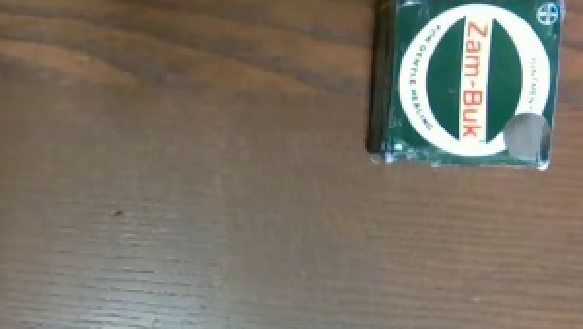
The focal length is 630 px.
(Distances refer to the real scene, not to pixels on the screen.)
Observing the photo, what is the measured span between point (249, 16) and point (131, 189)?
0.087 metres

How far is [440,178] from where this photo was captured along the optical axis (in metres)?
0.278

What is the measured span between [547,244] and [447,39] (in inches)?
3.83

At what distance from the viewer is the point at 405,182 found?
27.6cm

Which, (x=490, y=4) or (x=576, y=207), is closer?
(x=490, y=4)

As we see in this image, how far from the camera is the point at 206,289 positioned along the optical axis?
0.265 meters

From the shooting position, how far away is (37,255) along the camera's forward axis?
0.256 metres

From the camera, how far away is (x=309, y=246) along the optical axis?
0.889ft

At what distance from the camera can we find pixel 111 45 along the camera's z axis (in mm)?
262

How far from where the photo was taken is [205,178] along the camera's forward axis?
0.871 feet

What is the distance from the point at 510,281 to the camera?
0.281m

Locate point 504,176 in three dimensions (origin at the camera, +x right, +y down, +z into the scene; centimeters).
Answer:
(8.5, 0.6, 28.1)

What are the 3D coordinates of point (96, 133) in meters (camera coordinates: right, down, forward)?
(-0.083, -0.013, 0.260)

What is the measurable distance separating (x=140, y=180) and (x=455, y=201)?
13.2 cm

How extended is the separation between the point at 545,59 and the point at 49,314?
22.0 cm

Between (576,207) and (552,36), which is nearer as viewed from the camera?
(552,36)

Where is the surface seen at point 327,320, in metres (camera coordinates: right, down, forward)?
(0.015, 0.066, 0.271)

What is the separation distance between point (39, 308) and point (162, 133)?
0.304 feet

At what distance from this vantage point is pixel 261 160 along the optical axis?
0.269 meters

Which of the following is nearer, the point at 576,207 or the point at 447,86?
the point at 447,86
